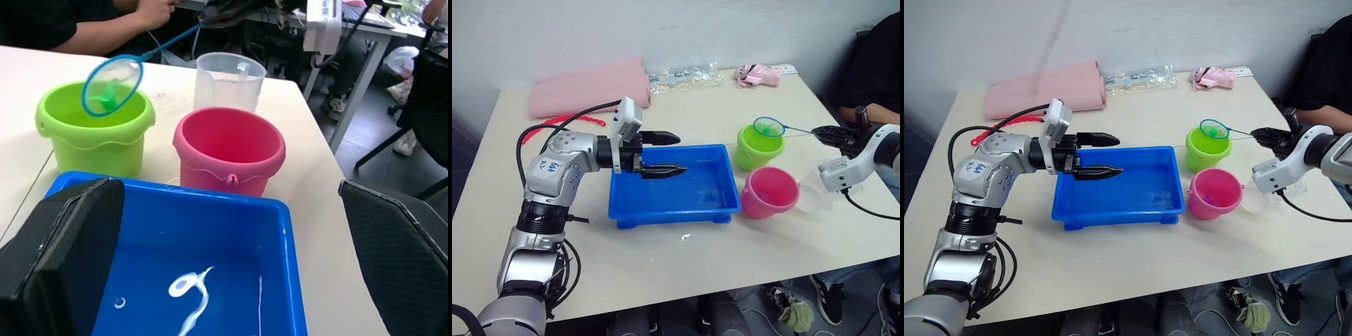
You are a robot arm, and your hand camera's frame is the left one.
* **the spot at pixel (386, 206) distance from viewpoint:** 75 mm
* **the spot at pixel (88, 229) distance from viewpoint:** 68 mm
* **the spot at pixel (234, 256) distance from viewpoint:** 294 mm
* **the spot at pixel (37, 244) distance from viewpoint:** 59 mm
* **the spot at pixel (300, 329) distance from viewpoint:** 191 mm
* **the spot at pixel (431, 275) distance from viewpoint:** 60 mm
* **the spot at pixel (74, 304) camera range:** 61 mm
